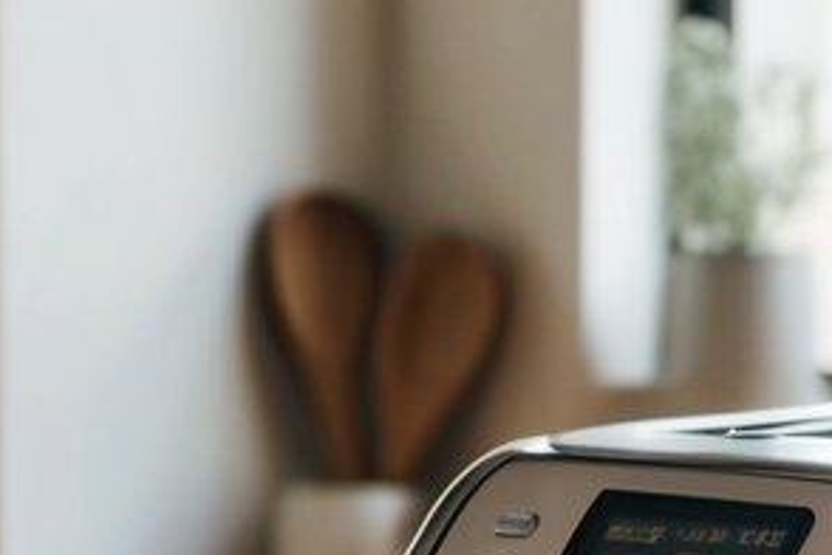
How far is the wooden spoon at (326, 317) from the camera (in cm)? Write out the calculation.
Opposite edges: (343, 193), (324, 480)
Real span across the view ≈ 25.5 cm
Apparent span = √((343 - 324)² + (480 - 193)²) = 288 px
Focal length ≈ 4210 px
Distance = focal length · real span / apparent span = 4210 · 25.5 / 288 = 372.8 cm
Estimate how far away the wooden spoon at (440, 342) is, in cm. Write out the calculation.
Opposite edges: (459, 230), (405, 485)
Real span across the view ≈ 23.2 cm
Apparent span = √((459 - 405)² + (485 - 230)²) = 261 px
Distance = focal length · real span / apparent span = 4210 · 23.2 / 261 = 374.2 cm
